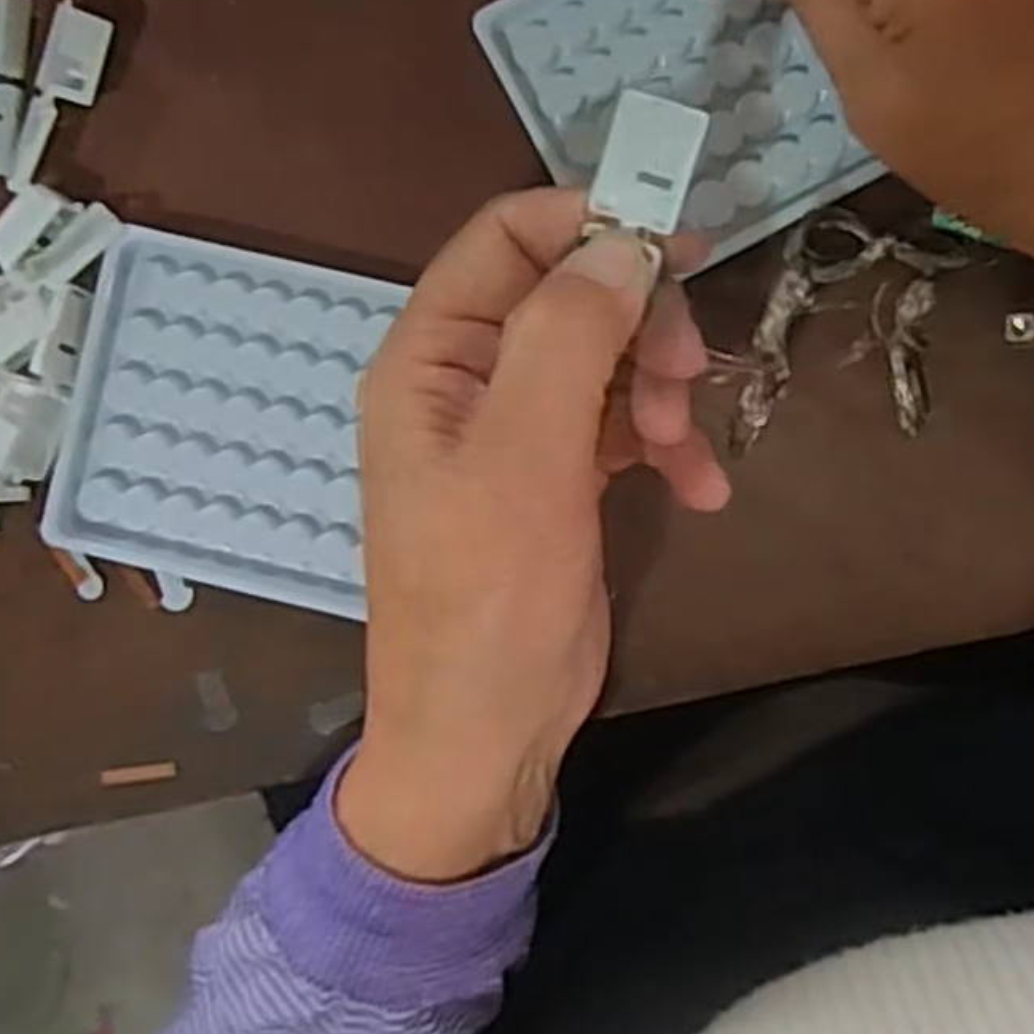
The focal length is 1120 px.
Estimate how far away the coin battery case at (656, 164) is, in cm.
24.0
